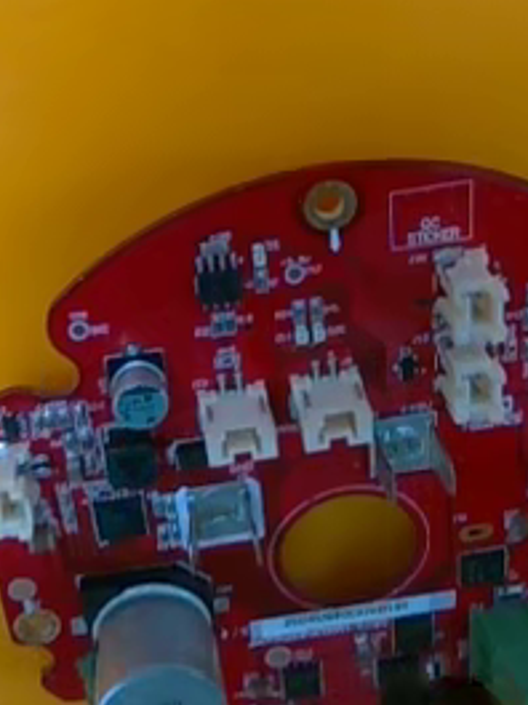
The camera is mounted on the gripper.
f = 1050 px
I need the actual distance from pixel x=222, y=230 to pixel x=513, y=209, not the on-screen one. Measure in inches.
1.3
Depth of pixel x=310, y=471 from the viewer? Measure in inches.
5.4
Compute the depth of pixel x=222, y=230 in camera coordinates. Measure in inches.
4.7
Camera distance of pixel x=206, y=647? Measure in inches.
5.3
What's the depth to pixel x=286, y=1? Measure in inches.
4.8
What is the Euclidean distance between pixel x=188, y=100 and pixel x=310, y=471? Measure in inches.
1.9
